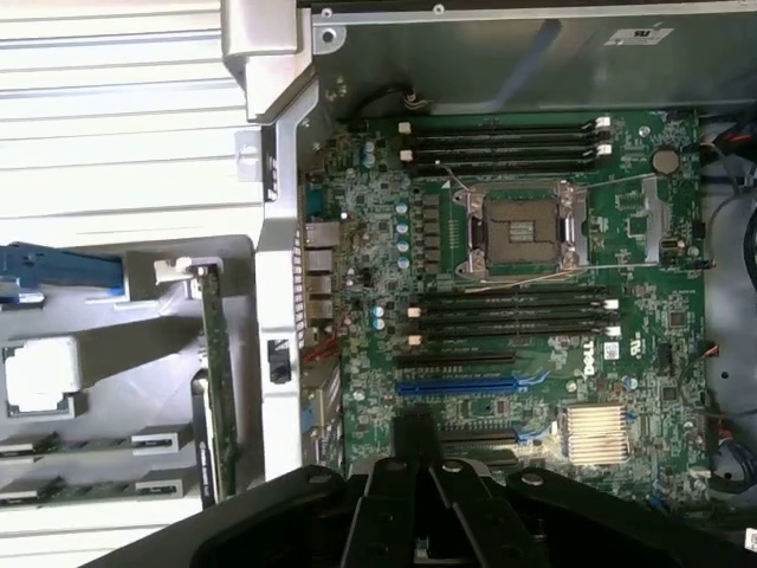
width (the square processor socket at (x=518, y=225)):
5.5 cm
